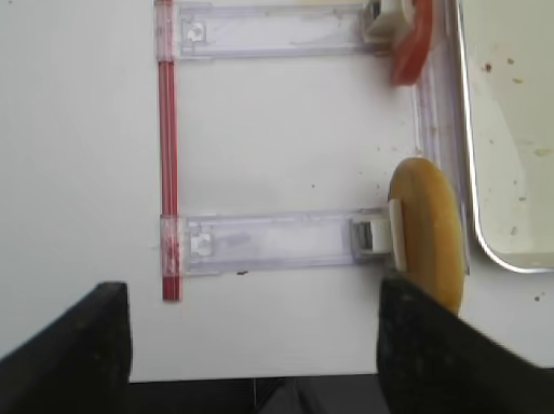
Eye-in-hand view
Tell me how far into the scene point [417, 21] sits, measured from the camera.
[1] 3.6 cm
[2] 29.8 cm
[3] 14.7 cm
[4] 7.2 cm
[2] 29.8 cm
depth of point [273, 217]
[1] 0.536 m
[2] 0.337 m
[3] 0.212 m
[2] 0.337 m
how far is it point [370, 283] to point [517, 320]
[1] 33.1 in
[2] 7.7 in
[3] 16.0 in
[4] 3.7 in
[4] 3.7 in
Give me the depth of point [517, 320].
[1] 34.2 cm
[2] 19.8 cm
[1] 34.2 cm
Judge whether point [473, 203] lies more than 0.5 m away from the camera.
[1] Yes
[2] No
[2] No
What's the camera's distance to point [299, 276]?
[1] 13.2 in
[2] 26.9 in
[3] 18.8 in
[1] 13.2 in
